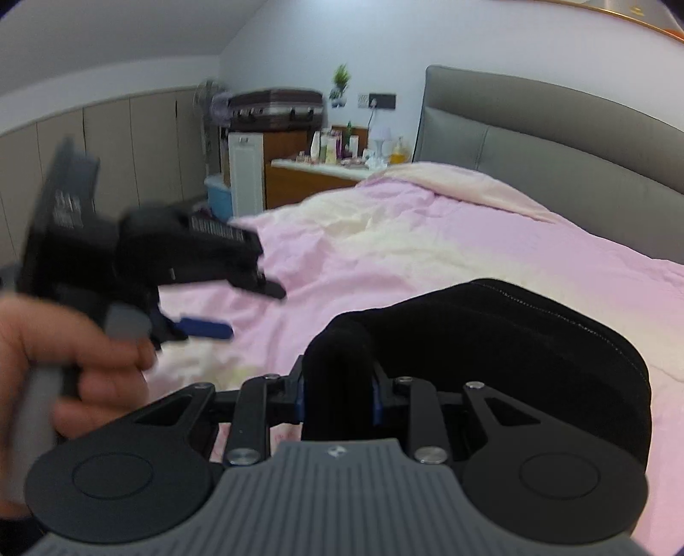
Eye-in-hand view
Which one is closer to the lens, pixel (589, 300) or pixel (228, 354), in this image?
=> It looks like pixel (228, 354) is nearer.
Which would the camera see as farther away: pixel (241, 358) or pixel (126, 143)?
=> Pixel (126, 143) is further away.
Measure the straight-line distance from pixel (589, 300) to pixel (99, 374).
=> roughly 62.1 centimeters
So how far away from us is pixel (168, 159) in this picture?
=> Its depth is about 226.3 centimeters.
